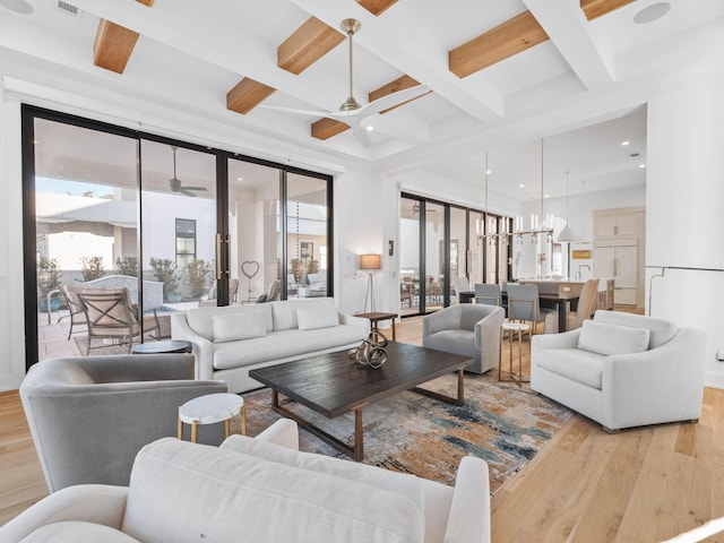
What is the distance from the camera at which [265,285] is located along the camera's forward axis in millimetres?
5469

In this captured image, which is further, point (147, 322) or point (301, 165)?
point (301, 165)

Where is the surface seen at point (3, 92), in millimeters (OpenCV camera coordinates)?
(-3327, -1666, 3260)

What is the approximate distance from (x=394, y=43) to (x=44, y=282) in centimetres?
416

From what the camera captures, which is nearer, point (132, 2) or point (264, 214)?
point (132, 2)

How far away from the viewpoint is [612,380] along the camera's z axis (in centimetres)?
248

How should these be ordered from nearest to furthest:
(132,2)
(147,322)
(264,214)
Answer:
(132,2), (147,322), (264,214)

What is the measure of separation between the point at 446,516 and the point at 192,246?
14.9 feet

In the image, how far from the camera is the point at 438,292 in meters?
8.55

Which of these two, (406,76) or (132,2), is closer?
(132,2)

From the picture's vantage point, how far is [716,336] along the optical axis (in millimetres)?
3369

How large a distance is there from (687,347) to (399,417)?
2177 millimetres

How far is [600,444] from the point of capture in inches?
94.0

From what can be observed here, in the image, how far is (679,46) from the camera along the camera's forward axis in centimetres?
318

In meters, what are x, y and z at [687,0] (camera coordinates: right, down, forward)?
(2.61, -2.18, 2.82)

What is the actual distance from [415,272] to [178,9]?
20.5 feet

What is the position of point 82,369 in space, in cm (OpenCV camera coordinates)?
(-164, 57, 206)

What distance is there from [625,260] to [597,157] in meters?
3.62

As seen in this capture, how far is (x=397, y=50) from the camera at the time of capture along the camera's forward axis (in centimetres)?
305

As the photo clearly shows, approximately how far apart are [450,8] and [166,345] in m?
3.71

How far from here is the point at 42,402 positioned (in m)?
1.49

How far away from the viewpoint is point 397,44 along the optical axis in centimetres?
299

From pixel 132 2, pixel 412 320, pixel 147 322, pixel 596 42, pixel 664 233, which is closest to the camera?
pixel 132 2
